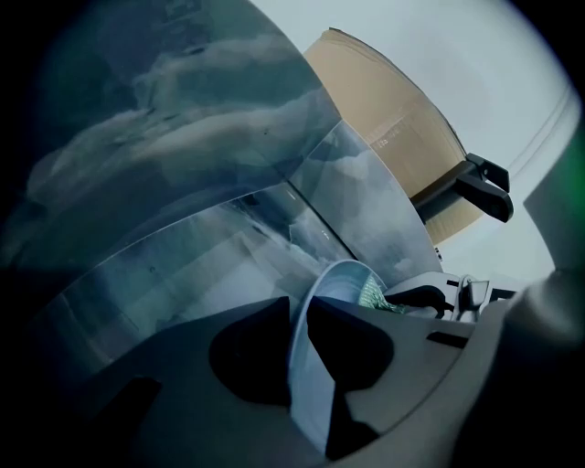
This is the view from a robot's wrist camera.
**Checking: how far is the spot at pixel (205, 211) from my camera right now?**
10.2 centimeters

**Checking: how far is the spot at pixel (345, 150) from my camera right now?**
16.5 centimeters

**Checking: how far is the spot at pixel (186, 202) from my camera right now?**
7.6 centimeters

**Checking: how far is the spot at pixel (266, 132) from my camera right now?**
8.2 centimeters

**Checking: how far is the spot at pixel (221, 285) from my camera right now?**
8.3 centimeters

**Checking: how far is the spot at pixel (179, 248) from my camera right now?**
7.6 centimeters

